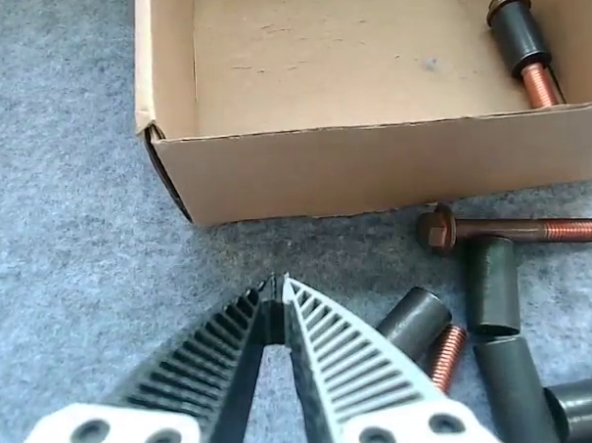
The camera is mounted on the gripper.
For this photo, is the bolts at column 515, row 228 or the cardboard box at column 378, row 168 closer to the camera?
Answer:
The cardboard box
How far off is the spot at pixel column 543, row 247 from whoever took this picture in centimeters?
Answer:
18.0 centimeters
camera to the spot at pixel column 149, row 56 distance pls
[centimeters]
Answer:
12.3 centimeters
How far off is the spot at pixel column 121, row 67 from whoever took this picture in centimeters?
Answer:
20.6 centimeters
What is the distance between the camera and the spot at pixel column 277, row 255 in centimeters?
Answer:
17.2 centimeters
I'm trying to figure out if the spot at pixel column 569, row 147 or the spot at pixel column 561, row 56 is closer to the camera. Which?
Answer:
The spot at pixel column 569, row 147
Could you tell me how far apart the cardboard box at column 378, row 168 and the bolts at column 515, row 228 really are in centimeters?
Answer:
6.6 centimeters
